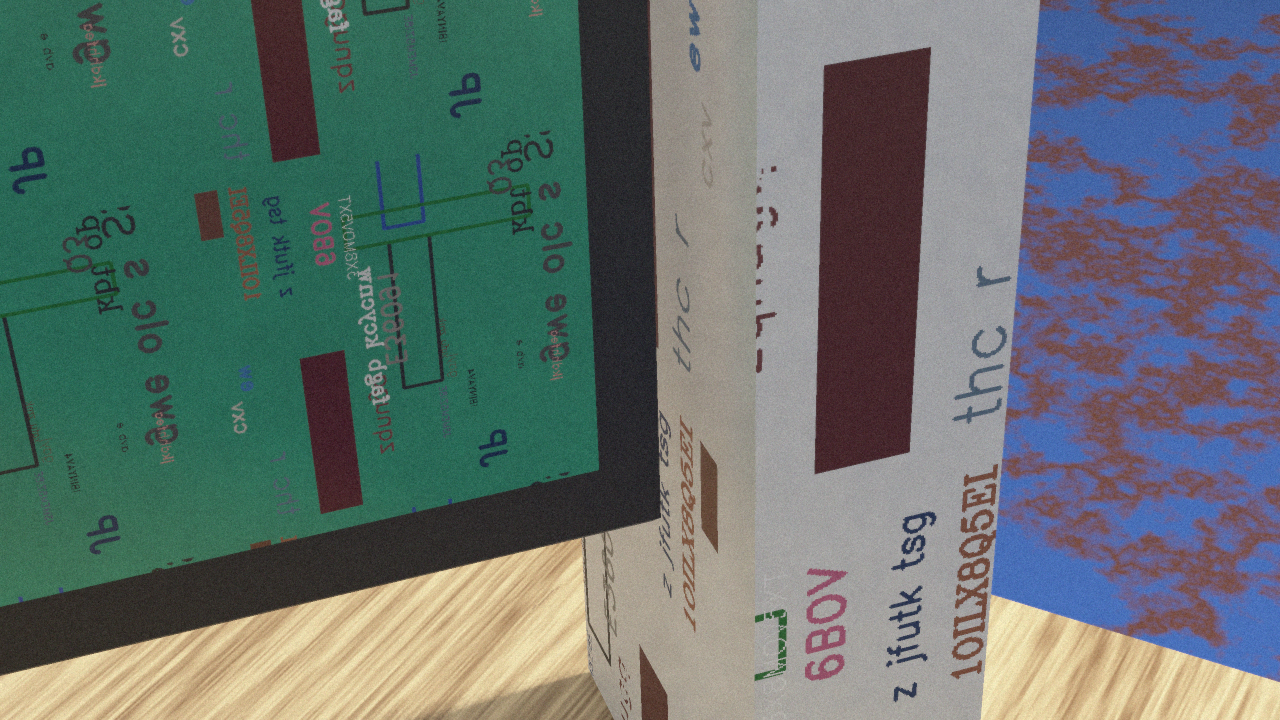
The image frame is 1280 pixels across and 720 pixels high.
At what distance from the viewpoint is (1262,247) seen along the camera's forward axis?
2.370 m

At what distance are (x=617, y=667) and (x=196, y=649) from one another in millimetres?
91

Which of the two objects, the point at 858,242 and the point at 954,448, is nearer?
the point at 858,242

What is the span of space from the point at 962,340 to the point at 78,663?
21.2 centimetres

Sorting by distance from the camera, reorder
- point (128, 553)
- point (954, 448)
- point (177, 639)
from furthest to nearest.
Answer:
point (177, 639)
point (954, 448)
point (128, 553)

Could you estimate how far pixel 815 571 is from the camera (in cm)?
28.8

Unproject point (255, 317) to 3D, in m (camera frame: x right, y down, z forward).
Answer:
(-0.047, -0.005, 0.249)

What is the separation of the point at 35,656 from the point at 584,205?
0.092m

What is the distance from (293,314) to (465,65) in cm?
3.8

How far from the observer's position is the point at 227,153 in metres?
0.237

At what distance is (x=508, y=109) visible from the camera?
24.7 cm

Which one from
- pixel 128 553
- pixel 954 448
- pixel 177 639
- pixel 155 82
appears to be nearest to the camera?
pixel 155 82

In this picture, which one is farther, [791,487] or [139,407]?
[791,487]

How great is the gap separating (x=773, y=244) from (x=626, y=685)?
137mm

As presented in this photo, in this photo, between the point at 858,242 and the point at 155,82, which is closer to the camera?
the point at 155,82

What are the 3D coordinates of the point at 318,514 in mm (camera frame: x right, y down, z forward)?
(-42, 20, 267)

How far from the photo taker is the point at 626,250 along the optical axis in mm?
264

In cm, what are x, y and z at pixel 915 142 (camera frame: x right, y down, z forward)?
(3.5, -2.7, 25.7)

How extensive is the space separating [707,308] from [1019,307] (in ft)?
6.667

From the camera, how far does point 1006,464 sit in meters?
2.013

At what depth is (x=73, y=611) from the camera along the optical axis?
26.2 cm

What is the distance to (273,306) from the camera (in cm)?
25.0

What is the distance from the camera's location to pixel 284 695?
1.297ft
